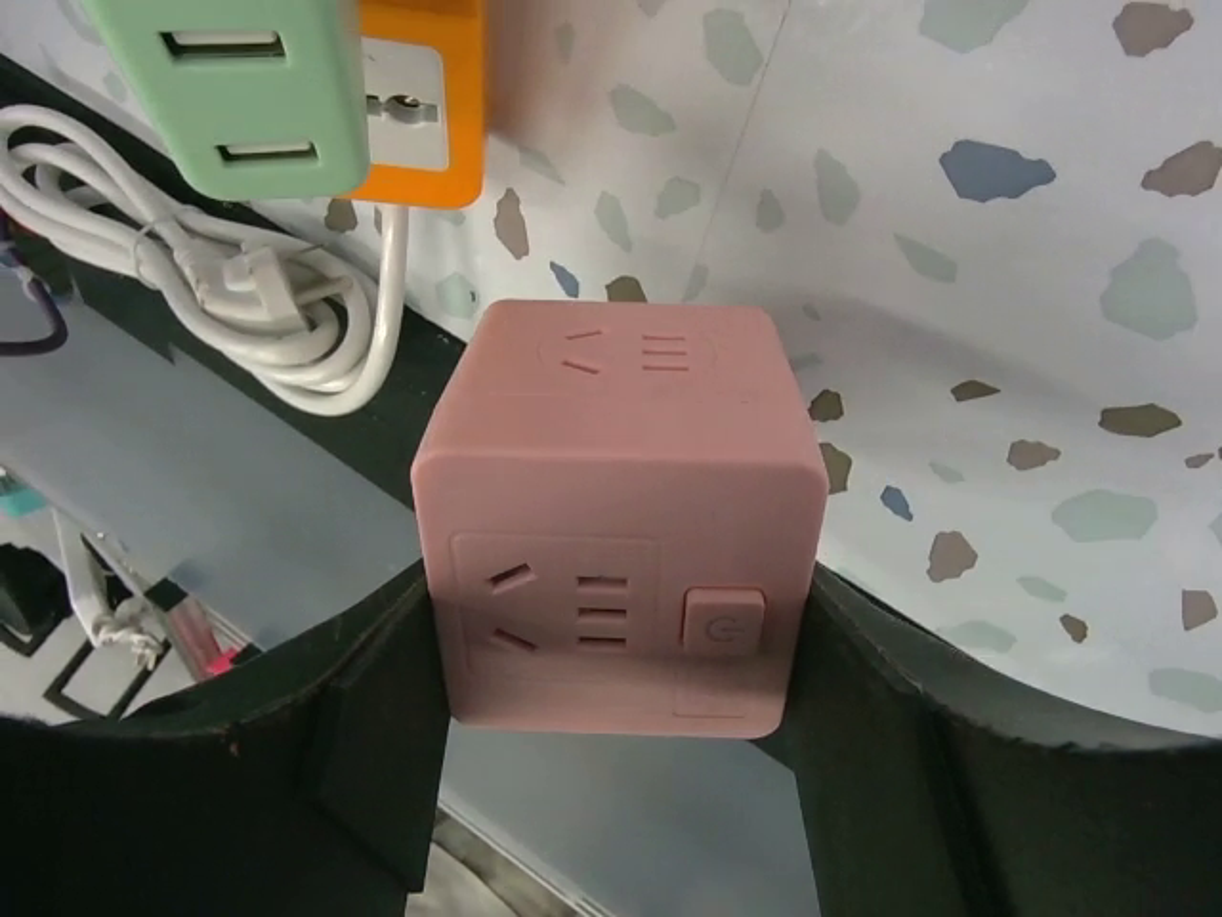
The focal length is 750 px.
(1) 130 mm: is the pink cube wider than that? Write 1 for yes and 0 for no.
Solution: 0
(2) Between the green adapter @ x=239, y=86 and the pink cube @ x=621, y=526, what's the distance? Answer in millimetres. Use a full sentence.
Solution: The segment joining the green adapter and the pink cube has a length of 73 mm.
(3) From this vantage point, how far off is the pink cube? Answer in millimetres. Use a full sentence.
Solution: The z-distance from the camera to the pink cube is 108 mm.
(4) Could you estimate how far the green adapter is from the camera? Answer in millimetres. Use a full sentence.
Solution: From the lens, the green adapter is about 90 mm away.
